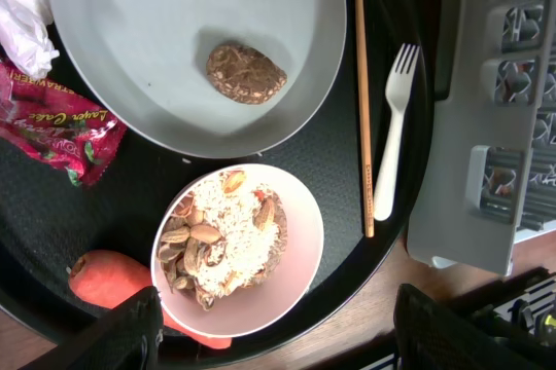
[request] how much do we translate the arm in the plane normal to the approach direction to target the white tissue wad at [20, 16]
Tell me briefly.
[reply] Correction is 4.8 in to the left and 2.9 in up.
[request] Exercise: find the lateral displacement from the fingertips to the carrot at [109, 276]. Tell me briefly.
[reply] 4.0 in to the left.
[request] gripper to the white fork at [400, 78] move?? left right up down fwd back
Use a full sentence.
[reply] Shift 4.2 in to the right, 1.0 in up and 9.5 in forward.
[request] gripper pushed 2 in where it points... still short of the red wrapper at [66, 132]?
[reply] yes
[request] Is the red wrapper at [66, 132] located at the right of the gripper, in this picture?
[reply] no
[request] What is the vertical displacement of the red wrapper at [66, 132] from the gripper axis in the gripper frame? Tell me briefly.
[reply] Just 0.7 in up.
[request] Along the approach vector, what's the offset from the TCP to the white tissue wad at [20, 16]? Tell me briefly.
[reply] About 4.1 in.
